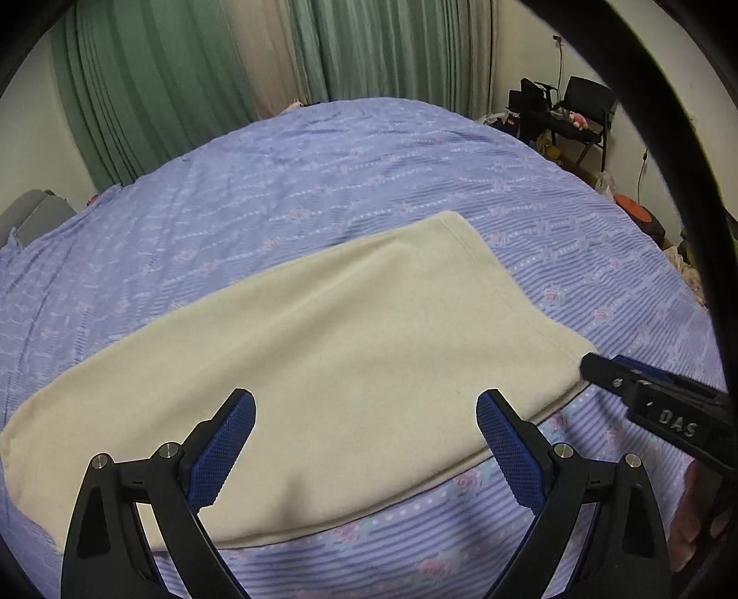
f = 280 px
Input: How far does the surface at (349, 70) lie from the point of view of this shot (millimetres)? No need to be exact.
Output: 1369
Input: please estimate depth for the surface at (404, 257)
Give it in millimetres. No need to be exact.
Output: 284
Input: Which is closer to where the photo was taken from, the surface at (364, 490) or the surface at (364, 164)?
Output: surface at (364, 490)
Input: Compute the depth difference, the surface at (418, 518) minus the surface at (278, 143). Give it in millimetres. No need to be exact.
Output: -459
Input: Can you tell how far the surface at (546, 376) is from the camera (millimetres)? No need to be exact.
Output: 188
